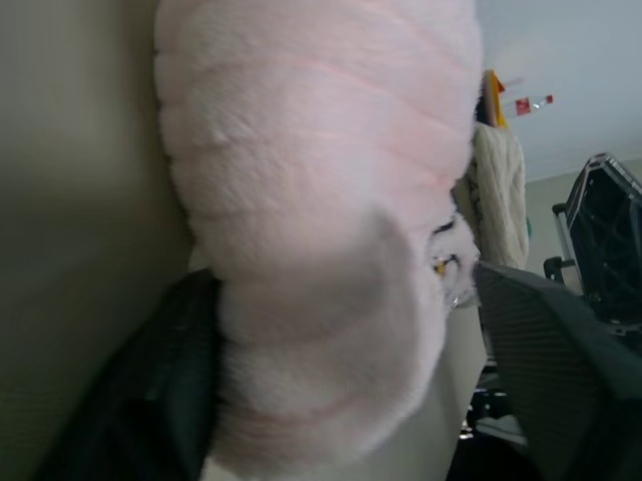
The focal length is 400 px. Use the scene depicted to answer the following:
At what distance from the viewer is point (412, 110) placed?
3.72 inches

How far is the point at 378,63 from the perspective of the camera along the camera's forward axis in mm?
81

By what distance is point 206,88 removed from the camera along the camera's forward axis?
7.2 centimetres

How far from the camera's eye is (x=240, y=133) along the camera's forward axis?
70 mm

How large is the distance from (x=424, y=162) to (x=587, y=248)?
4.04 inches

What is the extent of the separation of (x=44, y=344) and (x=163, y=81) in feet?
0.18

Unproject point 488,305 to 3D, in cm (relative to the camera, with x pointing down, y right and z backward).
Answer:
(1.5, 3.9, -9.2)

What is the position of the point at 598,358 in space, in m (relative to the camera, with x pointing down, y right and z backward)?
(0.018, 0.043, -0.061)

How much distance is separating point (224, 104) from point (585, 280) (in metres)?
0.16

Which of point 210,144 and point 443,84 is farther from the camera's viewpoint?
point 443,84

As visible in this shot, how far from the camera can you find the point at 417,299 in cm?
7.8

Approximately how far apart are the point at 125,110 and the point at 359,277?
0.06m

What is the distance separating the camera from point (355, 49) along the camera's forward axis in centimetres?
7.6

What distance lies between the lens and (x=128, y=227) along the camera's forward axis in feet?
0.26

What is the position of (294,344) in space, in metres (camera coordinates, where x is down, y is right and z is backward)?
(0.019, -0.005, -0.074)

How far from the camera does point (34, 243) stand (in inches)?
2.62

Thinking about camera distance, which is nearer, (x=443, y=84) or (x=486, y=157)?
(x=443, y=84)

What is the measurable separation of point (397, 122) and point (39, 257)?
0.08 meters

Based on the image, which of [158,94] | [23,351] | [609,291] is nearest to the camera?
[23,351]

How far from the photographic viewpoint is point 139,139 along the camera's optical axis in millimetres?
82

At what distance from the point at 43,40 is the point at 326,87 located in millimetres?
51

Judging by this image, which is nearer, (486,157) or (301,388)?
(301,388)

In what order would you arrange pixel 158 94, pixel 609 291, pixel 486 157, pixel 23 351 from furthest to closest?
pixel 486 157 → pixel 609 291 → pixel 158 94 → pixel 23 351
